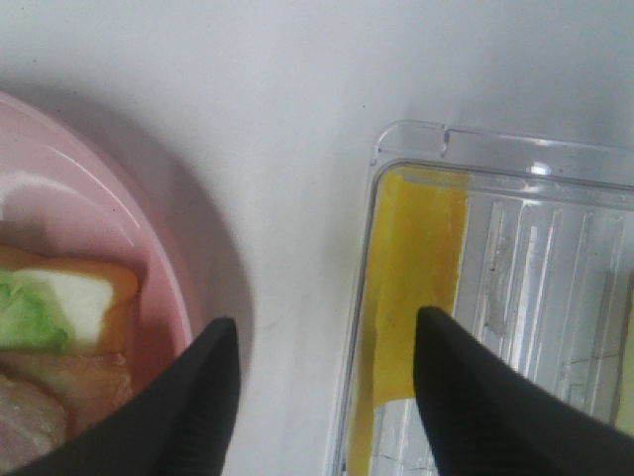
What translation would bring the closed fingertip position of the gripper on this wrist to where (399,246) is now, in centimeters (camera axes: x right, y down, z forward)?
(3.0, -2.2, 6.2)

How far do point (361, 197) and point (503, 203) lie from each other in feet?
0.174

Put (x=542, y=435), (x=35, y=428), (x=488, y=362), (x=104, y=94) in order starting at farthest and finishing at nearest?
(x=104, y=94) > (x=35, y=428) > (x=488, y=362) > (x=542, y=435)

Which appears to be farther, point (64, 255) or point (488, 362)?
point (64, 255)

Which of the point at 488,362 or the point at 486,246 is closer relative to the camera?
the point at 488,362

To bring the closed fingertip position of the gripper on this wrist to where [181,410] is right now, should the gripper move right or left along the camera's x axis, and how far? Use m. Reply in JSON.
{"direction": "left", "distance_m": 0.022}

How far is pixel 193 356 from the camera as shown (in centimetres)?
9.6

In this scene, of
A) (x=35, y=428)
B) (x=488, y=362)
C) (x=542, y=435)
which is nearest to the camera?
(x=542, y=435)

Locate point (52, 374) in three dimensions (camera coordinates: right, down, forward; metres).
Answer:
(-0.091, 0.053, 0.172)

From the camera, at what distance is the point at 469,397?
0.085 meters

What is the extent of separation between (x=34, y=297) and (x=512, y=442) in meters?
0.166

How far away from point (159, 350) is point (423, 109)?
0.137 metres

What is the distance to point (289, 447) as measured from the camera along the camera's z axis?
0.201 m

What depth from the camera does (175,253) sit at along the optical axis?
18.4 cm

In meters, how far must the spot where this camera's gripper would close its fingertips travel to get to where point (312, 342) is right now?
0.079

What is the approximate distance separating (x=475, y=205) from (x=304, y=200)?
0.065 meters

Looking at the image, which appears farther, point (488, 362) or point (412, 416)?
point (412, 416)

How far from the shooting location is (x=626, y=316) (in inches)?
7.20

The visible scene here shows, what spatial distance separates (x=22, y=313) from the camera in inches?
6.94

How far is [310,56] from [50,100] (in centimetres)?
10.4

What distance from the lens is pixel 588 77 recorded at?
0.593ft

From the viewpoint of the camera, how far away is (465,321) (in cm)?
19.1

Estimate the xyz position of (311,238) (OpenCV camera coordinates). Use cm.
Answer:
(-0.2, 0.7, 19.3)

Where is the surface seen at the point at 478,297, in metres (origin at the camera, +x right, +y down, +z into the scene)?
(0.062, 0.030, 0.190)

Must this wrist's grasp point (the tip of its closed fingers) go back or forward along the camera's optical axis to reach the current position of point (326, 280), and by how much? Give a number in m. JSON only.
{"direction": "forward", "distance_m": 0.074}

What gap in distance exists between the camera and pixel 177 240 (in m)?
0.197

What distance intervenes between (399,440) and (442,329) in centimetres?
11.3
